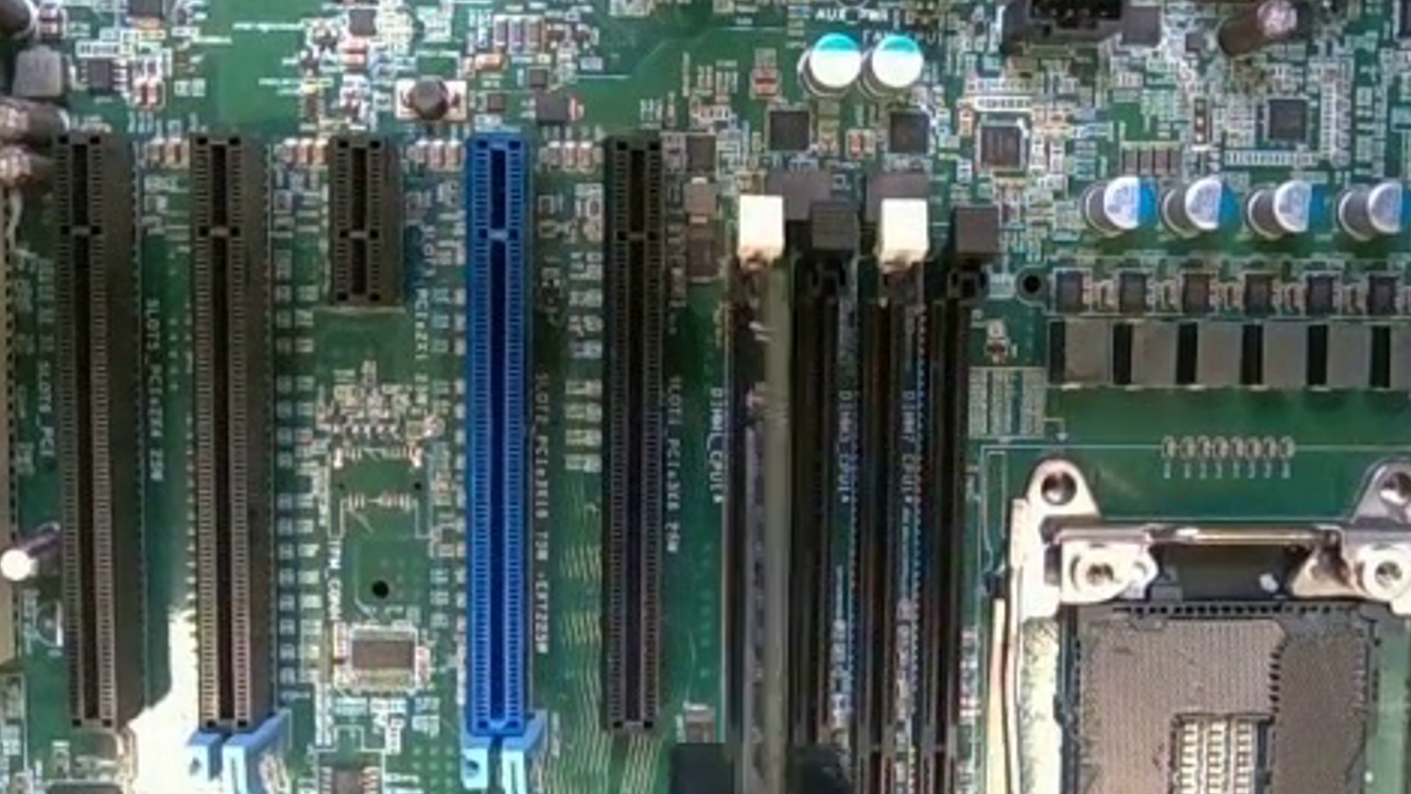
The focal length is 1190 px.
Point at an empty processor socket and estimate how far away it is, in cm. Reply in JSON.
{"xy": [1225, 741], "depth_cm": 19.0}
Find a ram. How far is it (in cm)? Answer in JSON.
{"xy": [762, 678], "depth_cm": 18.7}
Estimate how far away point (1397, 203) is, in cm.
18.0
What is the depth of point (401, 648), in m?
0.187
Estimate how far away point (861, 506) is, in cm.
18.6
